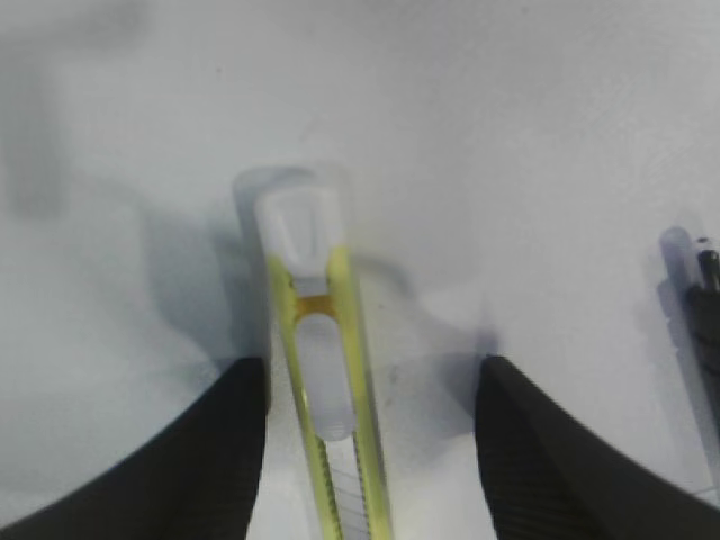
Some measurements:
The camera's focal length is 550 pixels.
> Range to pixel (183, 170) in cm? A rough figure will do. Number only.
11
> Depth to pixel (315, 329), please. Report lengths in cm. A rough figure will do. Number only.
11
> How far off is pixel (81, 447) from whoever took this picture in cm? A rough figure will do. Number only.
12
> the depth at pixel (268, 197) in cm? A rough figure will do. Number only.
10
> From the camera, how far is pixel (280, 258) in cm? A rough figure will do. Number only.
11
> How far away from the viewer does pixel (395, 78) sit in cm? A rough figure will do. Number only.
10
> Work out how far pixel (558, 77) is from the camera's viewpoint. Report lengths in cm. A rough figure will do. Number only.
10
